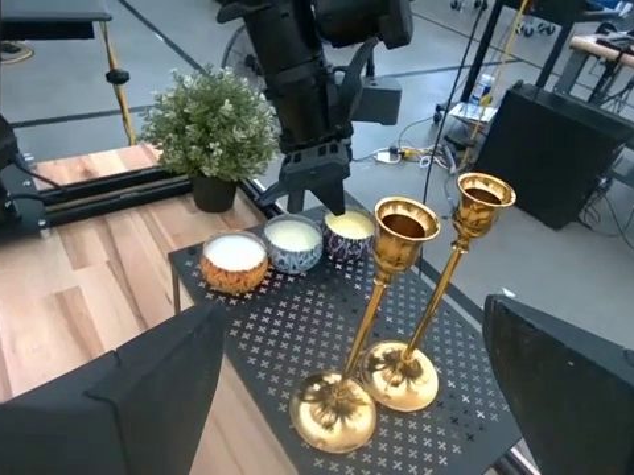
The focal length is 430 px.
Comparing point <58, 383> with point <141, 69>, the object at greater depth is point <141, 69>.
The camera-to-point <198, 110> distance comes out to 0.6 meters.
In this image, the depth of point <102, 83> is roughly 2.9 meters.
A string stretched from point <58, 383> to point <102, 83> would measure 3.3 meters.
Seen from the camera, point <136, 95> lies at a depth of 2.8 meters.
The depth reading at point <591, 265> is 2.1 meters.
